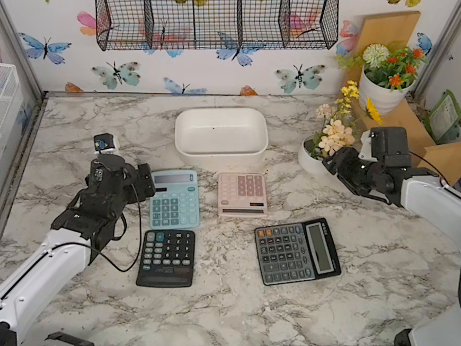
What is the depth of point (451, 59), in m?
1.11
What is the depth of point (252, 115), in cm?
110.2
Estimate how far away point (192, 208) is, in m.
0.97
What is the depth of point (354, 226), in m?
0.96
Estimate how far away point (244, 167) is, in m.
1.07
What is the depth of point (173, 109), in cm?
120.0
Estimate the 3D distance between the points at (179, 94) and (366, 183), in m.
0.65
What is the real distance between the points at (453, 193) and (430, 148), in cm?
26.5
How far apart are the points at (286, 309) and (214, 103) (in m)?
0.62
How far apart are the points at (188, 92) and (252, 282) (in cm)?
61.7
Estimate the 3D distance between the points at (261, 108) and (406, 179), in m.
0.59
